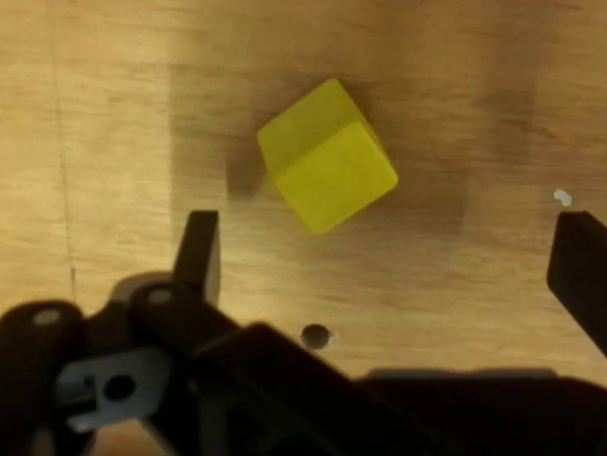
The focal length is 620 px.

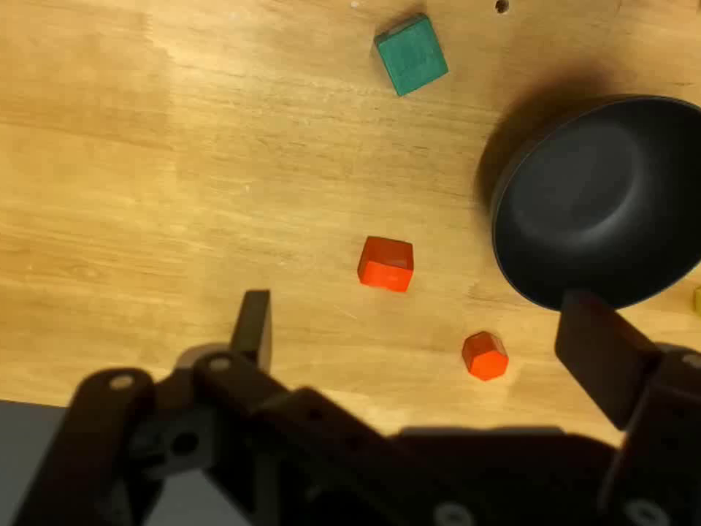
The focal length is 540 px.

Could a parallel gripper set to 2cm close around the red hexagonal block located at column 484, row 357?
No.
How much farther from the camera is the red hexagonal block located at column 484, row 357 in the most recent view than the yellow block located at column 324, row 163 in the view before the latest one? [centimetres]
34.2cm.
